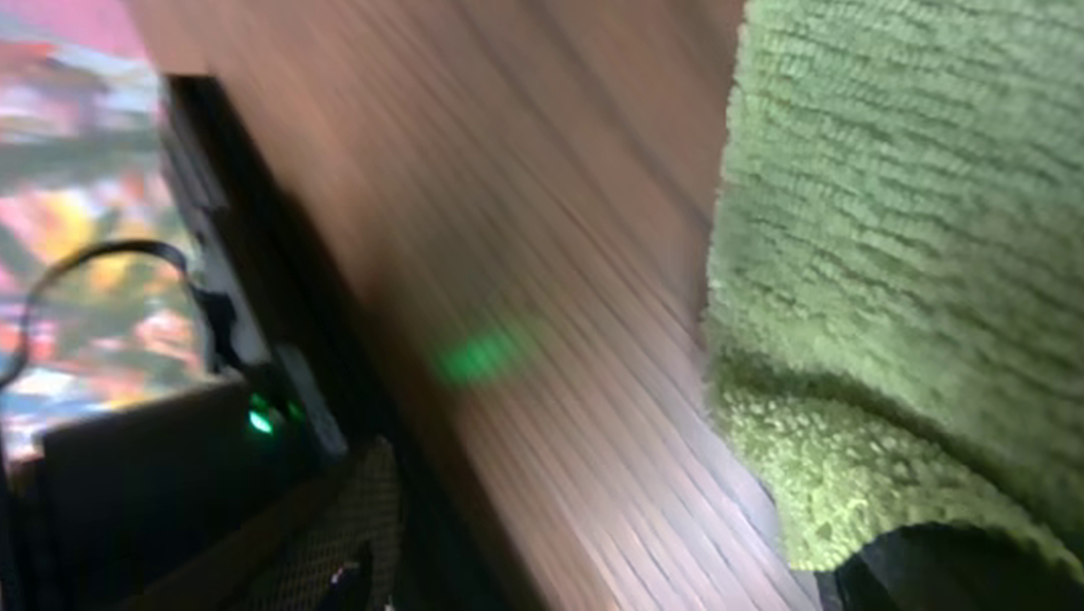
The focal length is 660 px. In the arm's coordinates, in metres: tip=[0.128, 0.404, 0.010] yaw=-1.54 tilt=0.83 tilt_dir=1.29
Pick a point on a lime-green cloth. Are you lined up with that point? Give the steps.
Lime-green cloth: pixel (975, 257)
Spot straight below the gripper: (705, 424)
Error right in the image ≈ 0.040 m
Error up in the image ≈ 0.036 m
Image right, in the arm's axes = (cos(yaw), sin(yaw)) = (cos(-1.54), sin(-1.54)) = (0.031, -1.000)
Image up, in the arm's axes = (-sin(yaw), cos(yaw)) = (1.000, 0.031)
Move = error right · image right + error up · image up = 0.040 · (0.031, -1.000) + 0.036 · (1.000, 0.031) = (0.037, -0.039) m
Goal = tip + move = (0.128, 0.404) + (0.037, -0.039) = (0.165, 0.365) m
Distance to move = √(0.037² + (-0.039)²) = 0.054 m
Lined up (within 0.02 m)? 0.054 ≥ 0.02, so no
